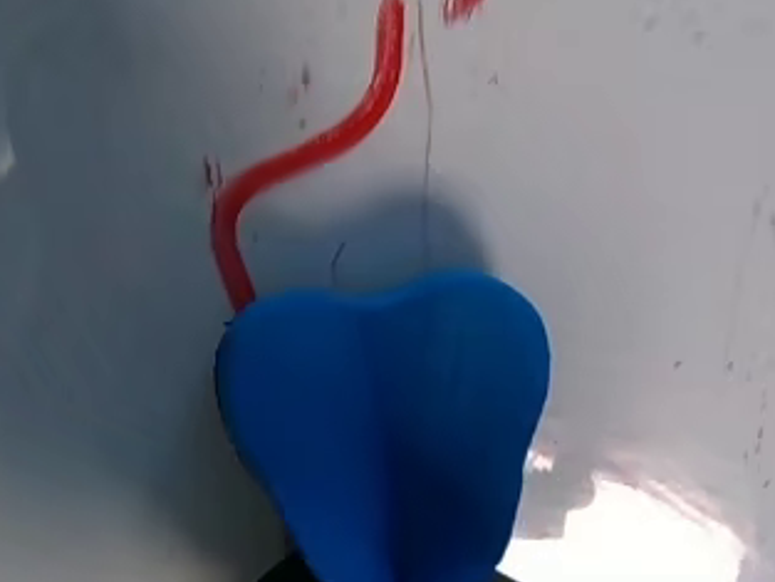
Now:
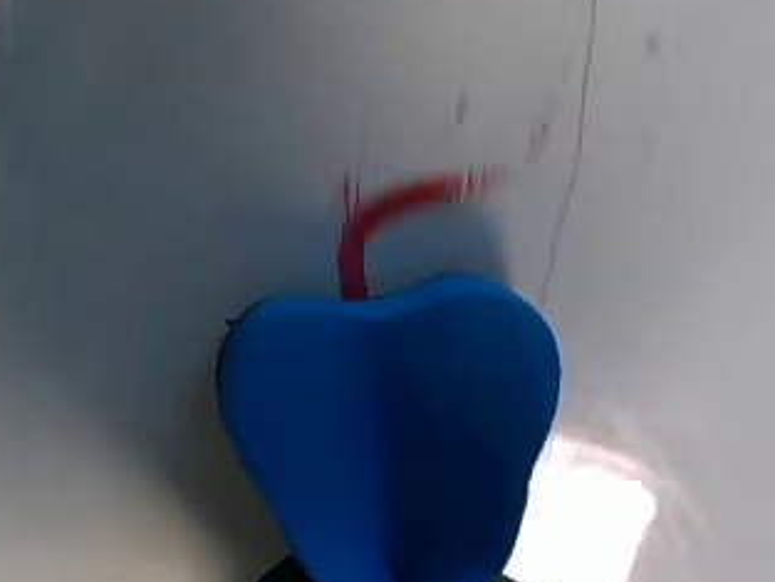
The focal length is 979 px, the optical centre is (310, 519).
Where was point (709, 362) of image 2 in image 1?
[608, 305]
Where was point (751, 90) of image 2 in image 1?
[589, 25]
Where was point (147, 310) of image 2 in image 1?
[38, 315]
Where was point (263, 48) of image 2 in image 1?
[106, 49]
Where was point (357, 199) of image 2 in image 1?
[221, 181]
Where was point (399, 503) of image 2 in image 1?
moved
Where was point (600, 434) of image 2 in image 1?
hidden
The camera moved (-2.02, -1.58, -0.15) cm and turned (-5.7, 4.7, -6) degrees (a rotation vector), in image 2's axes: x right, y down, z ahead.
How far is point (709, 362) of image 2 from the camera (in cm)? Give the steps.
Same point in image 1: (608, 305)
Lens distortion: small
Without the rotation = (608, 305) rotated by (5.7, -4.7, 6) degrees = (554, 235)
Shift in x = 554 − 709 = -155 px
Pixels from centre = 554 − 310 = 244 px
Depth = (focal length × move right − pixels from centre × move ahead) / shift = (979 × (-2.02) − 244 × (-0.15)) / (-155) = (-1977.58 − (-36.6)) / (-155) = -1940.98 / (-155) = 12.5 cm
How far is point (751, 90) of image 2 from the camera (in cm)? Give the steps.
Same point in image 1: (589, 25)
Lens distortion: small
Without the rotation = (589, 25) rotated by (5.7, -4.7, 6) degrees = (573, -61)
Shift in x = 573 − 751 = -178 px
Pixels from centre = 573 − 310 = 263 px
Depth = (focal length × move right − pixels from centre × move ahead) / shift = (979 × (-2.02) − 263 × (-0.15)) / (-178) = (-1977.58 − (-39.45)) / (-178) = -1938.13 / (-178) = 10.9 cm
